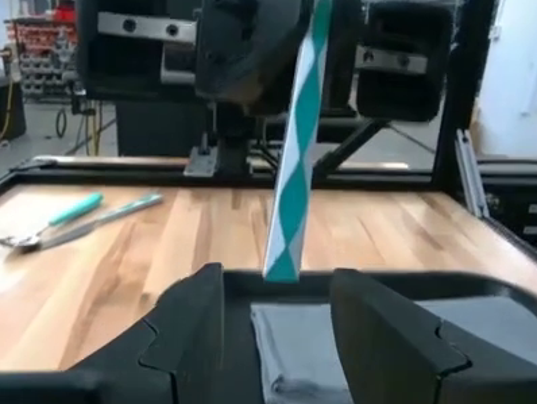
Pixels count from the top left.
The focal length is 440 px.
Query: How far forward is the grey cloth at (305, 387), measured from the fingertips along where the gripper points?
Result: Approximately 15.6cm.
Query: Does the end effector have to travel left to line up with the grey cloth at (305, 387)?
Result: No
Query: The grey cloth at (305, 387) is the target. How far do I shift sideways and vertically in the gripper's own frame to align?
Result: 3.8cm to the right, then 17.6cm down.
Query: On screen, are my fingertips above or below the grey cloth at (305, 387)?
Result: Above.
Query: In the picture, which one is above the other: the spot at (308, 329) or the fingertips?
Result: The fingertips.
